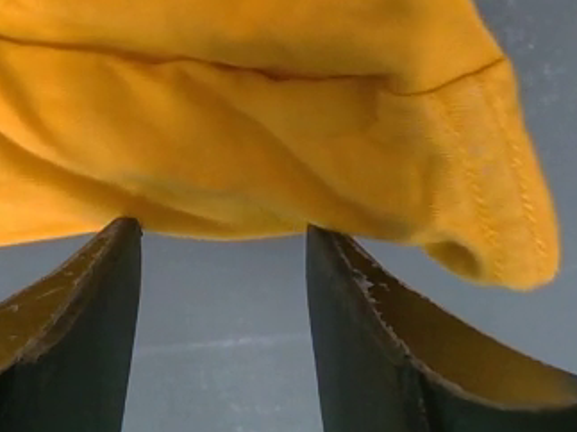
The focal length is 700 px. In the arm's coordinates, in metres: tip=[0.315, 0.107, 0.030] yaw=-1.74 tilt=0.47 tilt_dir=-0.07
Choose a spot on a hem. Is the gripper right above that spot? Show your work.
Hem: at (204, 186)
Going straight down, the gripper lands at: (221, 232)
Gap right in the picture ~ -0.003 m
Gap up in the picture ~ 0.015 m
Picture right, in the arm's axes = (cos(yaw), sin(yaw)) = (cos(-1.74), sin(-1.74)) = (-0.168, -0.986)
Picture up, in the arm's axes = (-sin(yaw), cos(yaw)) = (0.986, -0.168)
Move = gap right * picture right + gap up * picture up = -0.003 * (-0.168, -0.986) + 0.015 * (0.986, -0.168) = (0.015, 0.000) m
Target = tip + move = (0.315, 0.107) + (0.015, 0.000) = (0.330, 0.107) m
Length of the move = sqrt(0.015**2 + 0.000**2) = 0.015 m
Lined up (within 0.02 m)? 0.015 < 0.02, so yes
